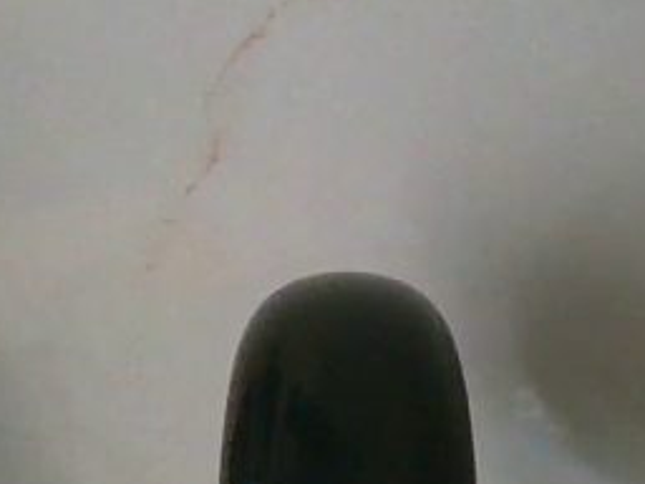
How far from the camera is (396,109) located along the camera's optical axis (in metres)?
0.120

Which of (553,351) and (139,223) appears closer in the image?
(553,351)

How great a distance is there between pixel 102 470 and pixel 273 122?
0.102 meters

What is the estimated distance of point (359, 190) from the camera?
0.419 feet

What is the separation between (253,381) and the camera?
7.7cm

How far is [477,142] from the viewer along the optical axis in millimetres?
112

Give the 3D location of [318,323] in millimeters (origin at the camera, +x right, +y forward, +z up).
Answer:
(0, 77, -6)

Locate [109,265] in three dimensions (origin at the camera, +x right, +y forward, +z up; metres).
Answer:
(-0.039, 0.182, -0.004)

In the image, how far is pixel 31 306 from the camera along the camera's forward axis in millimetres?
212

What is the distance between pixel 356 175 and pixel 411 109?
1.4 centimetres

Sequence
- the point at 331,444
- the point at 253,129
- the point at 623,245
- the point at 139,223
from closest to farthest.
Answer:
the point at 331,444, the point at 623,245, the point at 253,129, the point at 139,223

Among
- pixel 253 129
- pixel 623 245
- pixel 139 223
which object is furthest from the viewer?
pixel 139 223

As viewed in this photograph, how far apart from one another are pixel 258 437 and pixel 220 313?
8.6 cm

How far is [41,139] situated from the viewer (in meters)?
0.189

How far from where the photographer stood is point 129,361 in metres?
0.185

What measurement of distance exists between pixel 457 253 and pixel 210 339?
58 millimetres

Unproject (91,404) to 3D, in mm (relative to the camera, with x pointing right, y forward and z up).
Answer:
(-47, 202, -33)

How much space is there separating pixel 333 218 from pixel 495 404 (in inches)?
1.29

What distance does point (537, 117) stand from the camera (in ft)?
0.344

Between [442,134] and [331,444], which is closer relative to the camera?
[331,444]

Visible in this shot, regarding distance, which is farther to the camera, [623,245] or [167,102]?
[167,102]

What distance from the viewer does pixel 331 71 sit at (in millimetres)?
126

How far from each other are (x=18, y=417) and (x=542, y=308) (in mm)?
159
